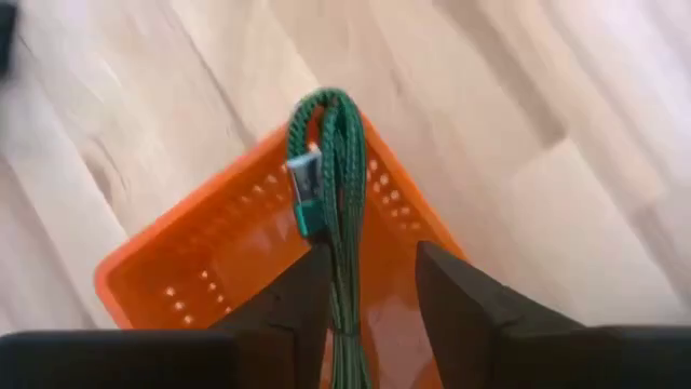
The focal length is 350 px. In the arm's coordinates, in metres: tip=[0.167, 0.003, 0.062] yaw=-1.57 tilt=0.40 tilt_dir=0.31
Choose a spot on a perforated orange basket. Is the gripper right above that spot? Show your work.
Perforated orange basket: pixel (216, 259)
Spot straight below the gripper: (381, 235)
Error right in the image ≈ -0.086 m
Error up in the image ≈ -0.013 m
Image right, in the arm's axes = (cos(yaw), sin(yaw)) = (cos(-1.57), sin(-1.57)) = (0.001, -1.000)
Image up, in the arm's axes = (-sin(yaw), cos(yaw)) = (1.000, 0.001)
Move = error right × image right + error up × image up = -0.086 × (0.001, -1.000) + (-0.013) × (1.000, 0.001) = (-0.013, 0.086) m
New position = tip + move = (0.167, 0.003) + (-0.013, 0.086) = (0.154, 0.089) m
Distance to move = √((-0.013)² + 0.086²) = 0.087 m
Lined up (within 0.02 m)? 0.087 ≥ 0.02, so no
